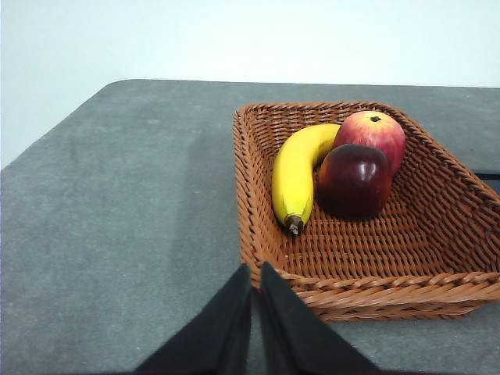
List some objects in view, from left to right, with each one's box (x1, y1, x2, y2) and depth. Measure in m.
1. brown wicker basket: [234, 102, 500, 321]; 0.287 m
2. yellow banana: [272, 123, 340, 234]; 0.321 m
3. dark red apple: [316, 144, 392, 219]; 0.290 m
4. dark red apple: [334, 111, 405, 175]; 0.331 m

